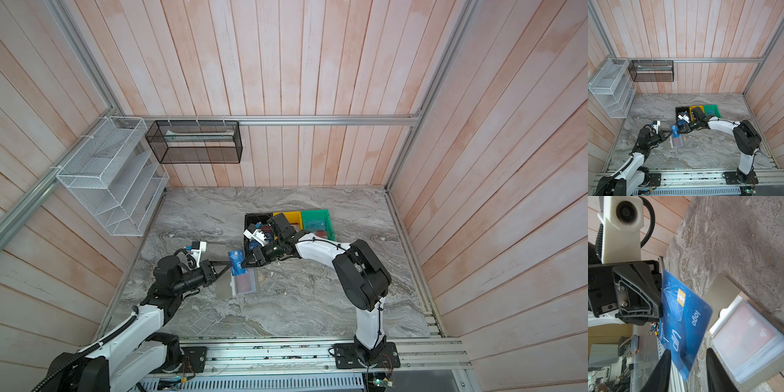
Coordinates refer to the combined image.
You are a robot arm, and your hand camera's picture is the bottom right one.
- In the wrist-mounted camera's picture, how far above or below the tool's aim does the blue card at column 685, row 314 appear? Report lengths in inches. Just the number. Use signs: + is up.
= 1.5
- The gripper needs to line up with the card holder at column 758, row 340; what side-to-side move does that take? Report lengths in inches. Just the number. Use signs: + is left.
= -3.8
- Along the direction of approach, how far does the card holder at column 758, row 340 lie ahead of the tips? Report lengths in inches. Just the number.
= 1.6
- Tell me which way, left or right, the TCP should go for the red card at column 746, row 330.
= right
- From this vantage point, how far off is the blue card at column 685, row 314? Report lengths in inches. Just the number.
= 3.1
